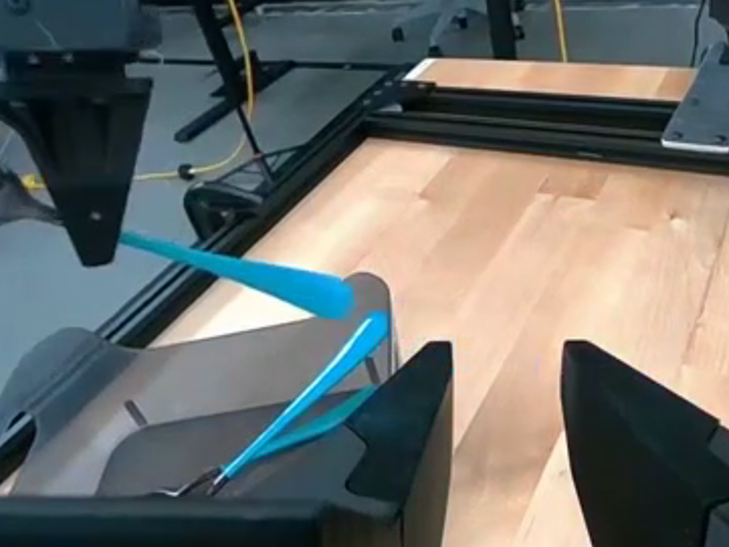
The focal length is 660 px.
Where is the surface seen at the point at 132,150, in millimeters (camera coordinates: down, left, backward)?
(-46, 85, -254)

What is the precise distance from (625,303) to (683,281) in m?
0.041

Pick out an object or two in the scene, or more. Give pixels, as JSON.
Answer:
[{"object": "blue handle", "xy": [138, 247]}]

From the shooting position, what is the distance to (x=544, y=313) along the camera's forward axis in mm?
397

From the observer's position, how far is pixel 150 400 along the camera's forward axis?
400 millimetres

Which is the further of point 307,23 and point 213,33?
point 307,23

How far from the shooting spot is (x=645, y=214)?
17.42 inches

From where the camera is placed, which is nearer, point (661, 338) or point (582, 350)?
point (582, 350)

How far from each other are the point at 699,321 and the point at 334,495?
35.9 cm

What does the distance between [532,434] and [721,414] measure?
0.096m

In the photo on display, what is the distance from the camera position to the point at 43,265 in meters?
2.309

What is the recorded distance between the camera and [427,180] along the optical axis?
0.550 m

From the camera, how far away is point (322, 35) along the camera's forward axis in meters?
3.387

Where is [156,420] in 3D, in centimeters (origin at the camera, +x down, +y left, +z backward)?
(8.7, 12.1, -40.6)

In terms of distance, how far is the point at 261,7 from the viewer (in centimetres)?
371.1

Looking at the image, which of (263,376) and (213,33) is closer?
(263,376)

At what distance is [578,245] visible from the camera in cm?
43.8

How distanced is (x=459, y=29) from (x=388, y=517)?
3.106 metres
